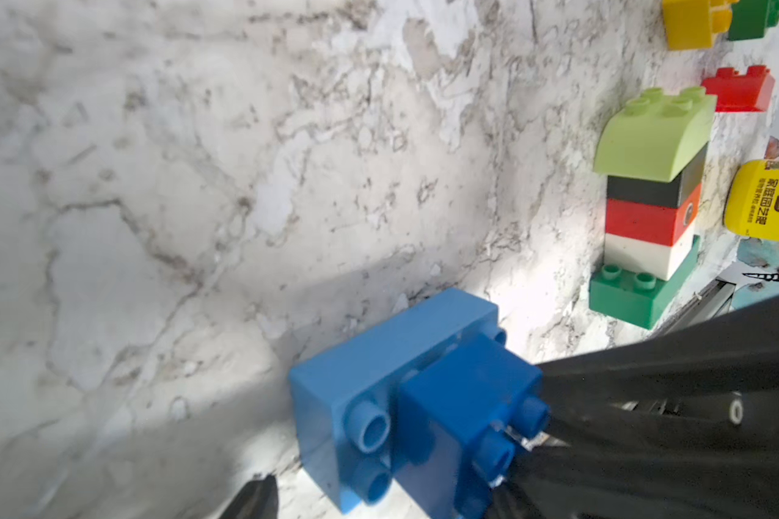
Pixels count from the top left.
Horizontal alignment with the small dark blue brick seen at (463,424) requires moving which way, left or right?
right
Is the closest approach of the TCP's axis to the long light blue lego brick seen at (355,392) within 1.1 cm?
no
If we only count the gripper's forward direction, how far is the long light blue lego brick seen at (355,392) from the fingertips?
0.7 cm
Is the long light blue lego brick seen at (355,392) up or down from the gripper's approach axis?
up
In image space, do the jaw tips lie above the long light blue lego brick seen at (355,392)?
no
